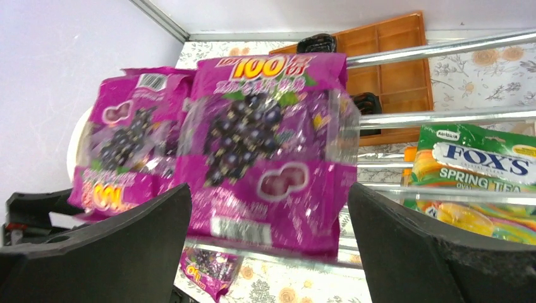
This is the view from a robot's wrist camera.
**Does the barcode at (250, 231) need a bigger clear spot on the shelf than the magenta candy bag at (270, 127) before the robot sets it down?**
no

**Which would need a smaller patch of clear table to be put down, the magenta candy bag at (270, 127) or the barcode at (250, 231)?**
the barcode

